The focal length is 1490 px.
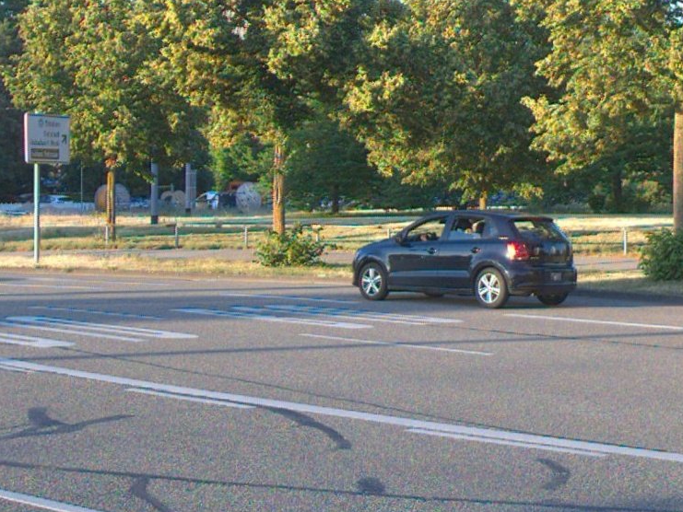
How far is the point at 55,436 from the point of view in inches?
388

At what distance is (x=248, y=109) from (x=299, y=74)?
391 centimetres

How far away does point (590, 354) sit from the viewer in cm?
1525

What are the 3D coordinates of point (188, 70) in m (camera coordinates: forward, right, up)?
(34.32, -3.53, 4.10)

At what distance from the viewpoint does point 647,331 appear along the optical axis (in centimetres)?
1808

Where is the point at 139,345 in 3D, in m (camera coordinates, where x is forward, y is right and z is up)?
(15.91, -2.13, -0.90)

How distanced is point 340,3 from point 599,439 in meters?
23.1

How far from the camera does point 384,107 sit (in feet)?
106

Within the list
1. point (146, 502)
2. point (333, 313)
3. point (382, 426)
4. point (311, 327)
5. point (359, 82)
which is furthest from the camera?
point (359, 82)

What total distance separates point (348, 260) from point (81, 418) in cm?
2594

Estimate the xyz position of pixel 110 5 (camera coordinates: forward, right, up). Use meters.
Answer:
(44.88, -6.98, 7.21)

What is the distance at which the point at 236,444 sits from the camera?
9432 mm

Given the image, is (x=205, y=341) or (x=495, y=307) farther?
(x=495, y=307)

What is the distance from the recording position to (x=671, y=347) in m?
16.2

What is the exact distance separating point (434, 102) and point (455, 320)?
45.4 ft

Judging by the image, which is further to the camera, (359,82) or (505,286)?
(359,82)

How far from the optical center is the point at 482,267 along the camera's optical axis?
73.2ft

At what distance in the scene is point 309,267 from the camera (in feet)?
107

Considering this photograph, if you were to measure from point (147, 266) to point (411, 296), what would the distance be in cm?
1227

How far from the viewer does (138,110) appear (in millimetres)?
45389

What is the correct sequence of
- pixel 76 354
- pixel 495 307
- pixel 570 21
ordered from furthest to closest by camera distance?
pixel 570 21 → pixel 495 307 → pixel 76 354

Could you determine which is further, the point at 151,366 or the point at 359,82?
the point at 359,82

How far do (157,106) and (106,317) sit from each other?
89.8 ft
